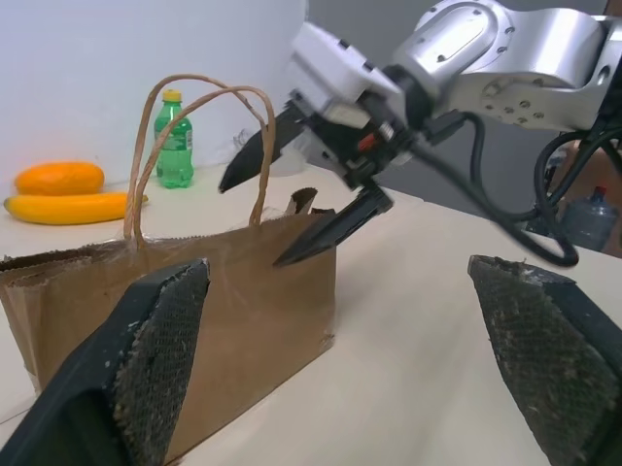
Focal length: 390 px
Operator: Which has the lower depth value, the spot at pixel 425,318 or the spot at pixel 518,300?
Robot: The spot at pixel 518,300 is the nearer one.
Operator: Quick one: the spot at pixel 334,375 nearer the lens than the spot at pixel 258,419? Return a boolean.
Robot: False
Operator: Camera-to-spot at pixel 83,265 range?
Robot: The spot at pixel 83,265 sits about 6.3 inches away.
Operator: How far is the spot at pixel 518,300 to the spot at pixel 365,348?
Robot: It comes to 10.5 inches.
